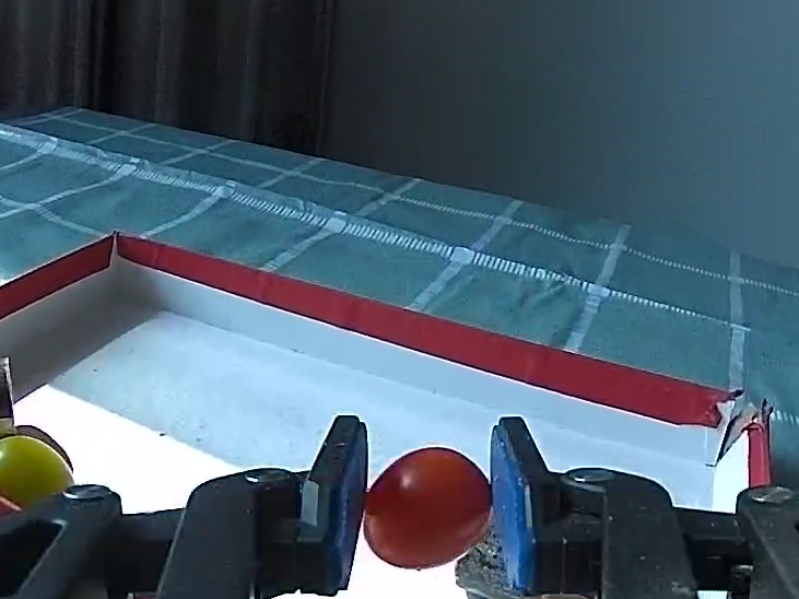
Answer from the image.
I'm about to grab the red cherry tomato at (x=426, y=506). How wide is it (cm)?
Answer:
My estimate is 2.2 centimeters.
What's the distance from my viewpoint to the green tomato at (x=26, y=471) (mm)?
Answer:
Roughly 232 millimeters.
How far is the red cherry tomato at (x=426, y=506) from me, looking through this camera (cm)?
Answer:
That's 13.0 centimeters.
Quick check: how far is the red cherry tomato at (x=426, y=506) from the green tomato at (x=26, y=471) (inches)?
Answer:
About 6.5 inches apart.
